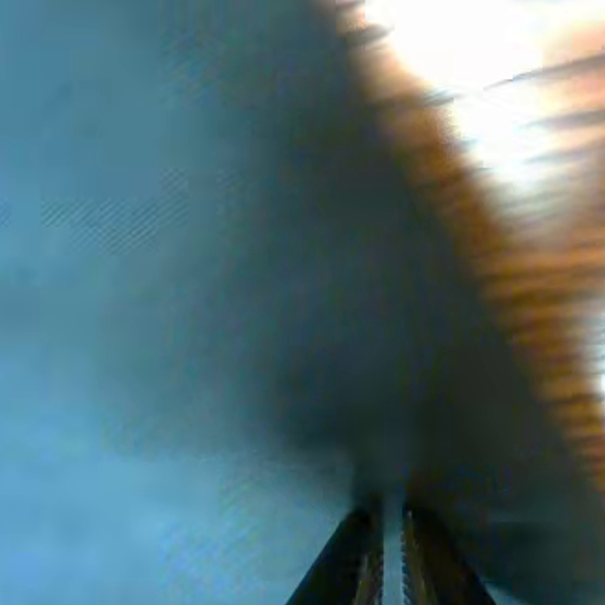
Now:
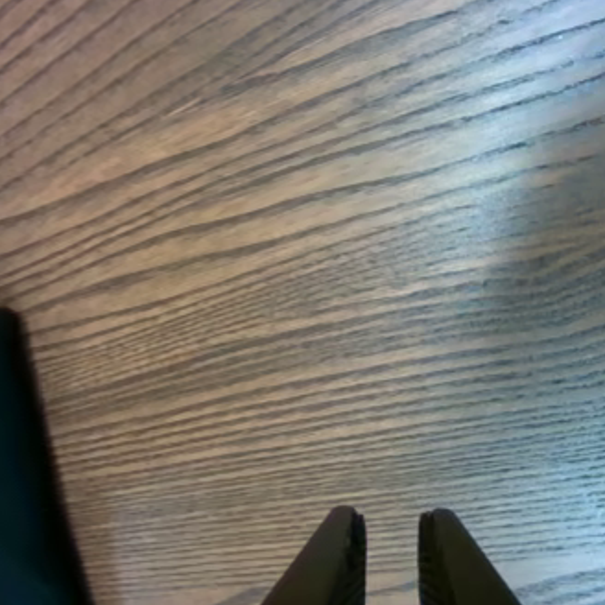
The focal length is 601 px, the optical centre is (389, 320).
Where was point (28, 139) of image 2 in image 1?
out of view
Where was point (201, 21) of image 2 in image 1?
out of view
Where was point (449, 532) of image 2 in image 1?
on the gripper
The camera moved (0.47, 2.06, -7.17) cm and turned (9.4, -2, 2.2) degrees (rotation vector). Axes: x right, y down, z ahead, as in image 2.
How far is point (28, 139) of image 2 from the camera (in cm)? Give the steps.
Match in image 1: out of view, so can't triangulate
Depth by eye ~ 19.8 cm
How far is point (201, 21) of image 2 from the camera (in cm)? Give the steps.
Match in image 1: out of view, so can't triangulate
Depth by eye ~ 16.8 cm
